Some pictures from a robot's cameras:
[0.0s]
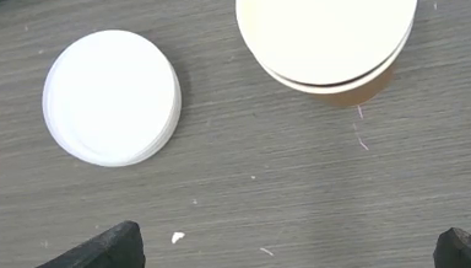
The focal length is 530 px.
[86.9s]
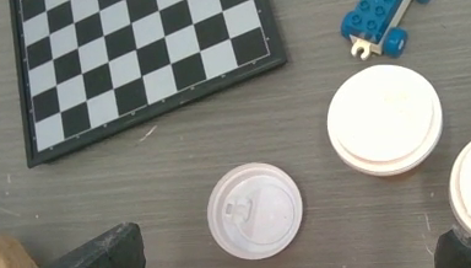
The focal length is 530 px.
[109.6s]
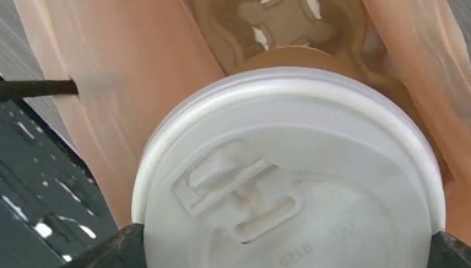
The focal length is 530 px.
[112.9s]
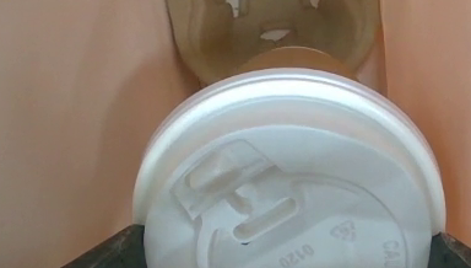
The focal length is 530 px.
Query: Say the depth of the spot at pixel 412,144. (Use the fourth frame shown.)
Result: Depth: 13.0 cm.
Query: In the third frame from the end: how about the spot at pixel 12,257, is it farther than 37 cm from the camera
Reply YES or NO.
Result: YES
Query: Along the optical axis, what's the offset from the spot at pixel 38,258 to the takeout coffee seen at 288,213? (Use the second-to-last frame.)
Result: Around -29.5 cm, I think.
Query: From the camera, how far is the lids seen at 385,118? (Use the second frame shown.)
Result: About 40.0 cm from the camera.
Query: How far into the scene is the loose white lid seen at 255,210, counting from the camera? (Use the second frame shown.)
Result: Roughly 51.6 cm from the viewpoint.
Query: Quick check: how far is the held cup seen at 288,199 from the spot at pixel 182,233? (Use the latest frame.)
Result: About 2.9 cm.
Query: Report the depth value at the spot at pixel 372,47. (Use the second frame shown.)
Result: I'd say 50.9 cm.
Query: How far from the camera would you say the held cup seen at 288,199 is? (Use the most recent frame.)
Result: The camera is 13.4 cm from the held cup seen at 288,199.
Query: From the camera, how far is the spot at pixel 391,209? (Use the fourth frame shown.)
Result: Its depth is about 13.1 cm.
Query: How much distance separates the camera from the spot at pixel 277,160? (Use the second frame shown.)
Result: Estimated at 53.2 cm.
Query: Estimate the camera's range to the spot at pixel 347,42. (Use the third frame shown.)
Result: 35.9 cm from the camera.
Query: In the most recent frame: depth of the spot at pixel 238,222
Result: The camera is 13.7 cm from the spot at pixel 238,222.
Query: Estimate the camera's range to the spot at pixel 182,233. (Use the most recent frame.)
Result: Somewhere near 13.9 cm.
